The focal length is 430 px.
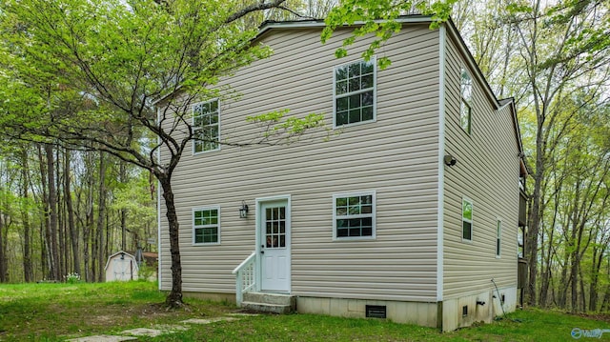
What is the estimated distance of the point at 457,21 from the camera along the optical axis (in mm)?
17391

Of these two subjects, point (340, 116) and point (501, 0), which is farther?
point (501, 0)

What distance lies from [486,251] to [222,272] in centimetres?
626

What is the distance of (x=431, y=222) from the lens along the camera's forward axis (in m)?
7.18

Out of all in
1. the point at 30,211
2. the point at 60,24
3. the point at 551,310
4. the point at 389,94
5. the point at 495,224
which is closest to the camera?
the point at 60,24

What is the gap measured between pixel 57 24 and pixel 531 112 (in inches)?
854

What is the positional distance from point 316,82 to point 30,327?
6.32 meters

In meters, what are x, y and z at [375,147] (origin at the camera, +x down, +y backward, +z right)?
(-0.44, -7.90, 1.28)

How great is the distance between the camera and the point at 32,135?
7.89m

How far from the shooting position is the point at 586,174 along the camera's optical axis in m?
20.2

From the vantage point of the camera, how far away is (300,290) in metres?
8.49

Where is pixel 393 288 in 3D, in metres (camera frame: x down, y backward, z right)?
(2.02, -7.43, 1.52)

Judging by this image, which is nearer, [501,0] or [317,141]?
[317,141]

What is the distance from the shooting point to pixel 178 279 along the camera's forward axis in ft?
26.3

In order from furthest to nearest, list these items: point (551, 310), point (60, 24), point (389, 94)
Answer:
point (551, 310), point (389, 94), point (60, 24)

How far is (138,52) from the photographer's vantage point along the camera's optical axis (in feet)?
22.3

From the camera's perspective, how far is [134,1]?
22.9 feet

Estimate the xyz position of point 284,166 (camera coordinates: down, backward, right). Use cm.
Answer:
(-10, -903, -43)

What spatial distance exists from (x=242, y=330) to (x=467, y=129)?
5960 millimetres

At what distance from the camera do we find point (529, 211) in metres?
20.1

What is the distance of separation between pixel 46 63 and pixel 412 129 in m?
6.24

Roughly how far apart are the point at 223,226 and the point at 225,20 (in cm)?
451

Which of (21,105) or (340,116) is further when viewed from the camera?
(340,116)
